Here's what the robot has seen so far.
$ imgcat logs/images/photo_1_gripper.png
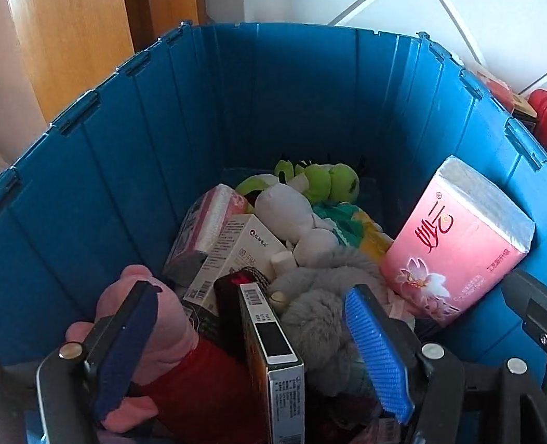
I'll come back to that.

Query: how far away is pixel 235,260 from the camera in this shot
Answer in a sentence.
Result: Pixel 235,260 lies at roughly 298 mm from the camera.
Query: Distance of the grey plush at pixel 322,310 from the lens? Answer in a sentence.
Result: From the viewpoint of this photo, the grey plush at pixel 322,310 is 206 mm away.
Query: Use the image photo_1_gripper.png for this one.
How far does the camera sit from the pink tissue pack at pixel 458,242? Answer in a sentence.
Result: From where the picture was taken, the pink tissue pack at pixel 458,242 is about 193 mm away.
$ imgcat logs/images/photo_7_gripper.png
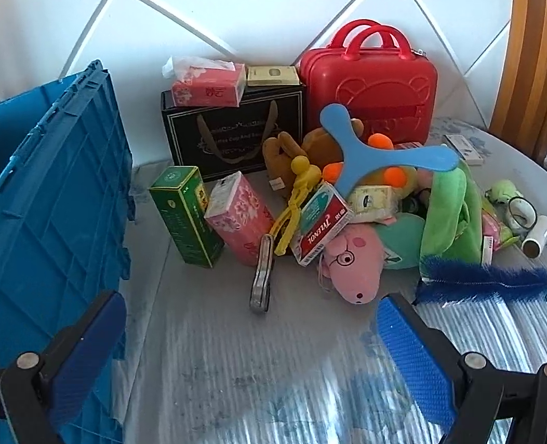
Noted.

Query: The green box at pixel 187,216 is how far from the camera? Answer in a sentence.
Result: The green box at pixel 187,216 has a depth from the camera of 419 mm.
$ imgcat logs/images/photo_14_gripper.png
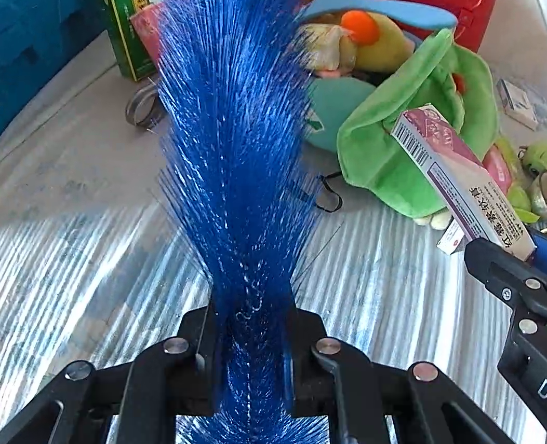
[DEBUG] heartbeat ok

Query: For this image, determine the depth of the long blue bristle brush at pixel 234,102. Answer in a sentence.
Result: The range from the camera to the long blue bristle brush at pixel 234,102 is 95 mm.
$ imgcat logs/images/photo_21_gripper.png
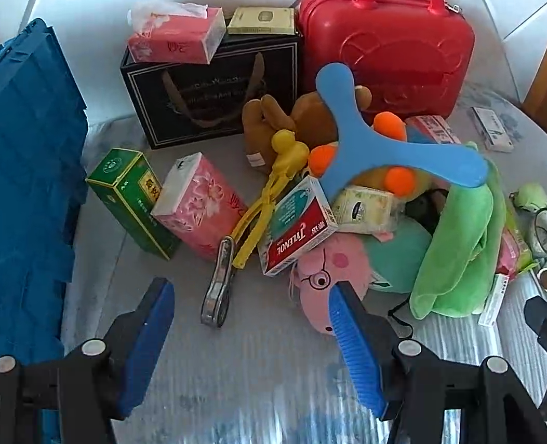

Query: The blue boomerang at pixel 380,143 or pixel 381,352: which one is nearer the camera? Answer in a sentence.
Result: The nearer to the camera, of the blue boomerang at pixel 380,143 and pixel 381,352, is pixel 381,352.
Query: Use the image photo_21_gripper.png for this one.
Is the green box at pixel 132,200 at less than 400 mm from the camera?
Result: Yes.
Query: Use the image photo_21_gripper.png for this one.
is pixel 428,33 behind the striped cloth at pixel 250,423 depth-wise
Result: Yes.
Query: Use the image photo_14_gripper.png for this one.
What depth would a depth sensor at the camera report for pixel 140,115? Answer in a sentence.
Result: Relative to the camera, pixel 140,115 sits at a depth of 358 mm.
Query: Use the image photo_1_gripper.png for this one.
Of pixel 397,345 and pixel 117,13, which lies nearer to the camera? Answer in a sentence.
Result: The nearer to the camera, of pixel 397,345 and pixel 117,13, is pixel 397,345.
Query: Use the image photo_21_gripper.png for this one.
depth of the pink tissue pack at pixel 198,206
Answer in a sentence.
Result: From the lens, the pink tissue pack at pixel 198,206 is about 353 mm away.
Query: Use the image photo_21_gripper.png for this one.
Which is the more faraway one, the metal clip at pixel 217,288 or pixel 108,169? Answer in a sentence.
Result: Depth comparison of the metal clip at pixel 217,288 and pixel 108,169: the farther is the metal clip at pixel 217,288.
